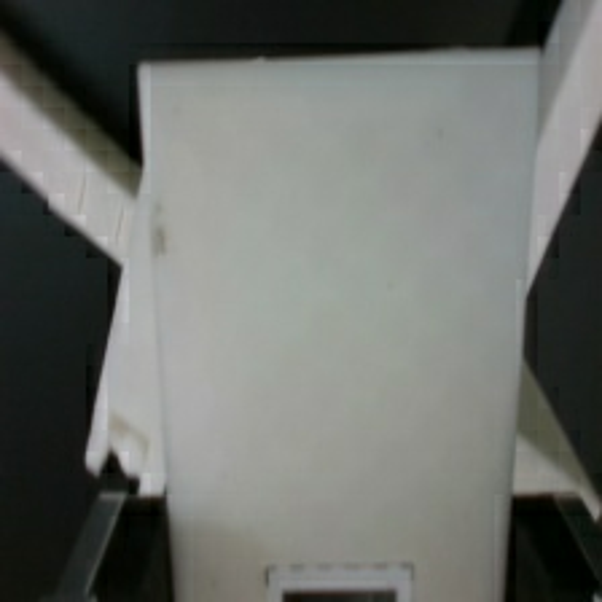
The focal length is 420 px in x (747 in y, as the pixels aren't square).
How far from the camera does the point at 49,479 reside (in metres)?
0.262

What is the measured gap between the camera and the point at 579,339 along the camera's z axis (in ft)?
0.770

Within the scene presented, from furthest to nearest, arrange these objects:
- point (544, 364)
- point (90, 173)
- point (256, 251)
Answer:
point (544, 364) > point (90, 173) > point (256, 251)

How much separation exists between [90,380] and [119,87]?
0.099 m

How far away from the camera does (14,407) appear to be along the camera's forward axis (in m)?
0.253

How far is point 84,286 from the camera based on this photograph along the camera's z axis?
23.8cm

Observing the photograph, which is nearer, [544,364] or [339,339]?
[339,339]

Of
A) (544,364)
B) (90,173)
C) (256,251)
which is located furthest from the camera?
(544,364)

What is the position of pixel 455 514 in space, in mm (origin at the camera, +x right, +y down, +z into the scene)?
(26, 22, 75)

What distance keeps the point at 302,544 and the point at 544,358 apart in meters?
0.210

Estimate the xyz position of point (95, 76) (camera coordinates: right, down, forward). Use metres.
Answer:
(-0.105, -0.062, 0.214)

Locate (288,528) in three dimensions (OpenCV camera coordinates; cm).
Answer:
(-0.3, 2.3, 7.5)

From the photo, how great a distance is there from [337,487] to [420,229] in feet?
0.094

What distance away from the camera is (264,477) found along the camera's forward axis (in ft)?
0.244

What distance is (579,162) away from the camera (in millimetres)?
191

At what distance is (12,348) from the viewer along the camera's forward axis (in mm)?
246

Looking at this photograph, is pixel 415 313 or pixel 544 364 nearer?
pixel 415 313

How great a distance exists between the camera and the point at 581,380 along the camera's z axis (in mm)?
238

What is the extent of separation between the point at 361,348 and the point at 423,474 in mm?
17

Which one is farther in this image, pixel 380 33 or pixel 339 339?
pixel 380 33

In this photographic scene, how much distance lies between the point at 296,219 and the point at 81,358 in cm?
22.2

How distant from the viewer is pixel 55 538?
0.270 m
